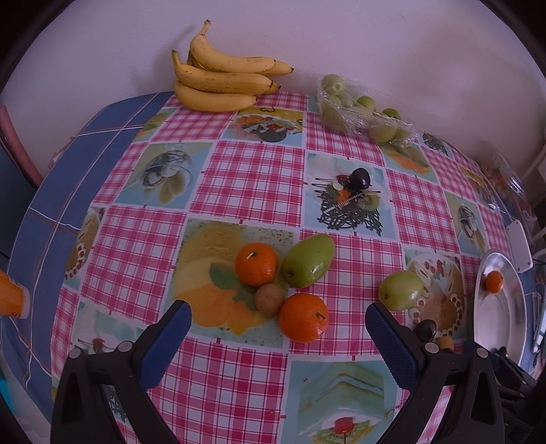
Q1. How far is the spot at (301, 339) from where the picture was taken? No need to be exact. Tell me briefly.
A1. About 0.15 m from the camera.

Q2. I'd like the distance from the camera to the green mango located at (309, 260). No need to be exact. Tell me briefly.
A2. Roughly 0.17 m.

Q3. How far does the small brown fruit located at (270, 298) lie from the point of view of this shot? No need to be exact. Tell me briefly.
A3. 0.16 m, roughly.

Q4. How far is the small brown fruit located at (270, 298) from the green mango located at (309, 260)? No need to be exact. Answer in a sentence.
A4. They're about 0.04 m apart.

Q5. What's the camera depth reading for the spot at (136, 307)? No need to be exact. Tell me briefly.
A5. Depth: 0.17 m.

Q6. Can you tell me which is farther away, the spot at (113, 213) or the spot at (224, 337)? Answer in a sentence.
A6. I'd go with the spot at (113, 213).

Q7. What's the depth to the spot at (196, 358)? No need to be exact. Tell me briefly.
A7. Estimated at 0.16 m.

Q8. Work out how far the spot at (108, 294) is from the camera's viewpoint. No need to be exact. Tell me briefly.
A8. 0.17 m, roughly.

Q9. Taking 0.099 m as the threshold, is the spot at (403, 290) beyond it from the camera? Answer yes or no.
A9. Yes

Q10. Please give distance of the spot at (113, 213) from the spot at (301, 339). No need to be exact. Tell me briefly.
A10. Around 0.26 m.

